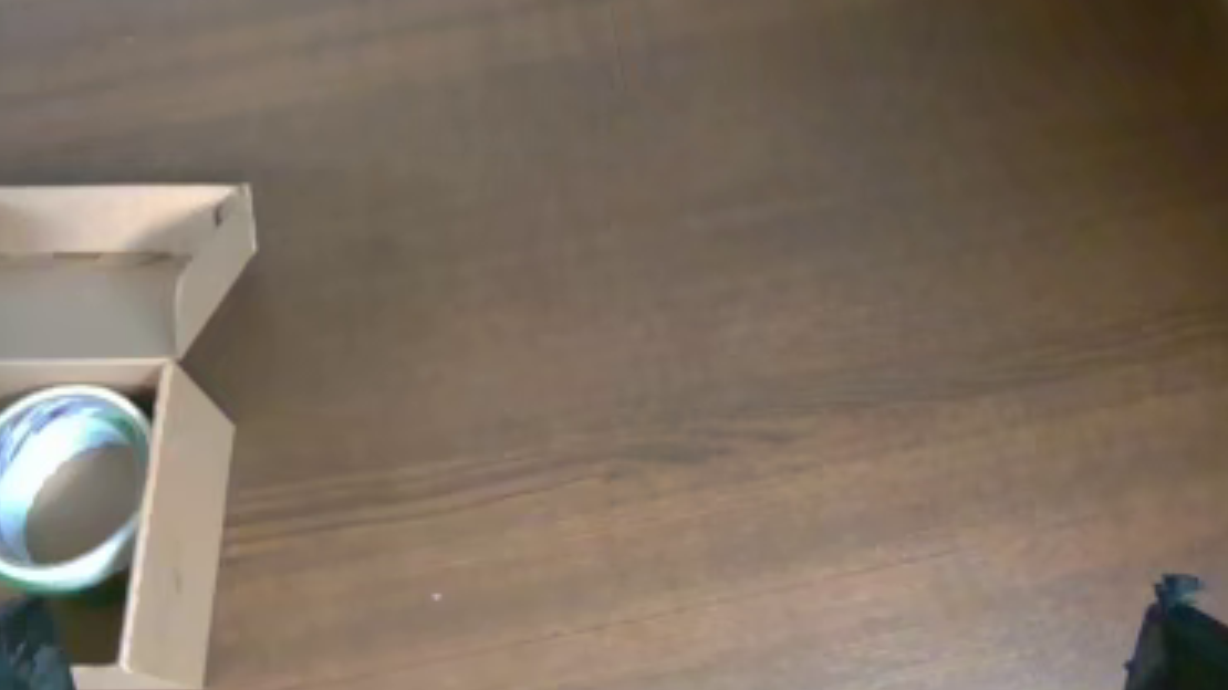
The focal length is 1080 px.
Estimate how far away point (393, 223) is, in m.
0.633
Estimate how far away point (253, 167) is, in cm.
64.7
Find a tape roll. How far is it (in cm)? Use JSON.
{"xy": [54, 472], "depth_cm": 55.2}
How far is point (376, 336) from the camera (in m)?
0.600
